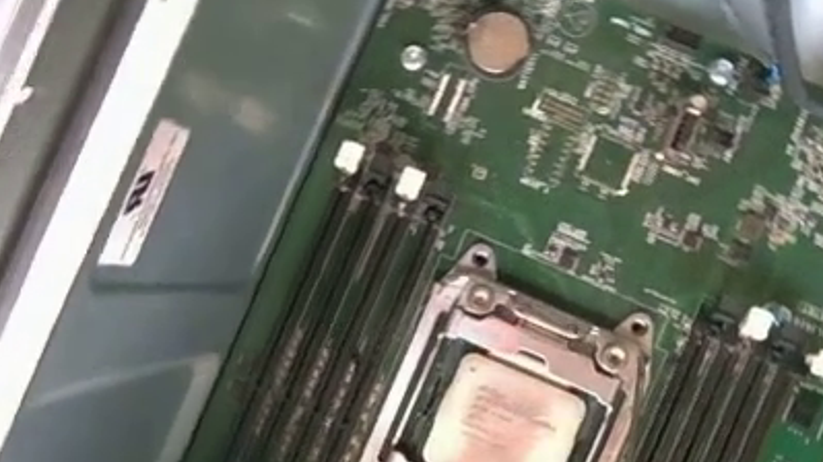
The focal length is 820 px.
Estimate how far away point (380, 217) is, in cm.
26.5
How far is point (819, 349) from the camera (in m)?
0.249
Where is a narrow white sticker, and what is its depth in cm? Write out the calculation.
Position in the image: (157, 176)
Opposite edges: (114, 264), (175, 124)
Span in the image = √((175 - 114)² + (264 - 124)²) = 153 px
Real span ≈ 3.0 cm
Depth = focal length × real span / span in the image = 820 × 3.0 / 153 = 16.1 cm
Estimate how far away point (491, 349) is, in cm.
26.0
